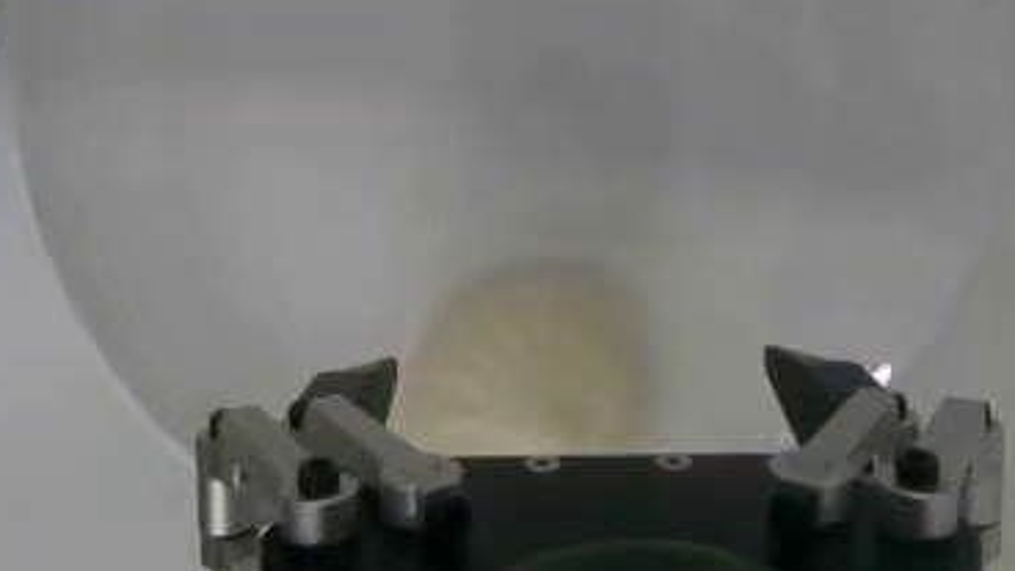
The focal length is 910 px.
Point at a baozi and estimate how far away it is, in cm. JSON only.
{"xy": [530, 365], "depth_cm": 31.1}
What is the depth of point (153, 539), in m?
0.30
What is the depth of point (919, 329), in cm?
32.0
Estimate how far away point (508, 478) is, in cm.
16.0
